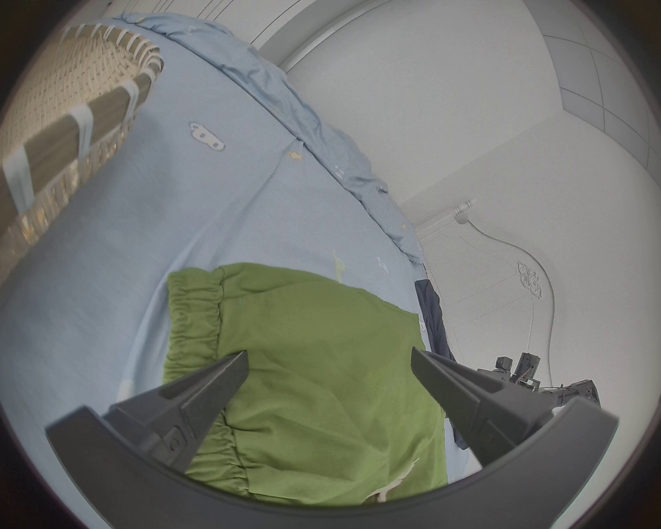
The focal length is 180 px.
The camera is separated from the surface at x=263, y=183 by 19.2 cm.
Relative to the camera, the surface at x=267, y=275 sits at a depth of 12.7 cm.
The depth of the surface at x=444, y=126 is 110.0 cm.
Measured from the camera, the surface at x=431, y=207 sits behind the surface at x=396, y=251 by 75.7 cm.
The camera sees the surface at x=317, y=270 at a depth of 20.2 cm.
